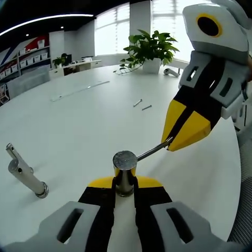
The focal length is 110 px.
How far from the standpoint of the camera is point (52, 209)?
86 millimetres

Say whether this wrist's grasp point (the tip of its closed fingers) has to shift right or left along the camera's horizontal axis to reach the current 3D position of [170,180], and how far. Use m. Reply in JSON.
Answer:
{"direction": "right", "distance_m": 0.062}

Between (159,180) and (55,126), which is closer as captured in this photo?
(159,180)

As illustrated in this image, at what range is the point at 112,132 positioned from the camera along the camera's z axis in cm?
21.0

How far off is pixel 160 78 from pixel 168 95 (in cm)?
31.4

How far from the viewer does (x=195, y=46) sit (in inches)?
3.59

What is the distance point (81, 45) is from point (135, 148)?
5063mm

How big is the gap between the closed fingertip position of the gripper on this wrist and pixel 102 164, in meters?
0.052

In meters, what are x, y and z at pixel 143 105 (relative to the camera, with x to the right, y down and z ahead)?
(0.048, -0.058, 0.307)

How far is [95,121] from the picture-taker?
0.792 feet

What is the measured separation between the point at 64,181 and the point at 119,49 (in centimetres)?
347.3

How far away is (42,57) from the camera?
2794 mm

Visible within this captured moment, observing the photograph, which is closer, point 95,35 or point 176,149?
point 176,149

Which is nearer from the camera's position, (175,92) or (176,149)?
(176,149)

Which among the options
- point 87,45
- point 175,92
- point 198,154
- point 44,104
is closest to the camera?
point 198,154

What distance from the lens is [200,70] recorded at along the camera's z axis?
3.66 inches

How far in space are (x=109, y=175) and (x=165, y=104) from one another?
0.854ft

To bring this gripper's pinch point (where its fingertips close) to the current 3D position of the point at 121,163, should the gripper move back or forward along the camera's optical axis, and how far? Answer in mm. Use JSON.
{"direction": "back", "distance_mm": 32}

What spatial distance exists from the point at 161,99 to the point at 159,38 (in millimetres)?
604

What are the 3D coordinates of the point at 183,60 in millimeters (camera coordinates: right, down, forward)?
(1188, -1346, 1779)

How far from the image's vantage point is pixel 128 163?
8.3 cm

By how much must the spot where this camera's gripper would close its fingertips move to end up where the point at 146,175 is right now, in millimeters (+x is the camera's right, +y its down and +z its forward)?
(28, 5, 25)

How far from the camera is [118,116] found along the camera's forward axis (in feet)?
0.842

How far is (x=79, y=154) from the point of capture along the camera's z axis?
164 millimetres

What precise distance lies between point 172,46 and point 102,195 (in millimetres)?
843

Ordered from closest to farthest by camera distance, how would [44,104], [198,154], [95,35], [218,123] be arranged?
1. [198,154]
2. [218,123]
3. [44,104]
4. [95,35]

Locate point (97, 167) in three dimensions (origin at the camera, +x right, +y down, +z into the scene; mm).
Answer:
(-41, 59, 148)
